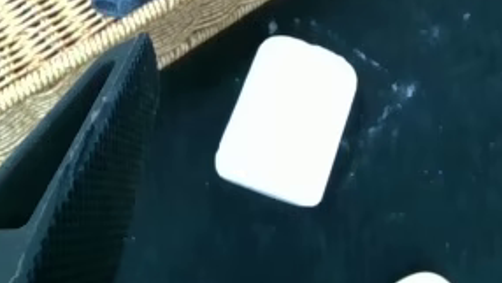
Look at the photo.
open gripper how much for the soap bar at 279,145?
The estimated width of the soap bar at 279,145 is 2 inches.
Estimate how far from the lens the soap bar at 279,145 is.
The soap bar at 279,145 appears at a camera distance of 12 inches.
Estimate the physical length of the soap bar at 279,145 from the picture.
From one end to the other, the soap bar at 279,145 is roughly 3 inches.
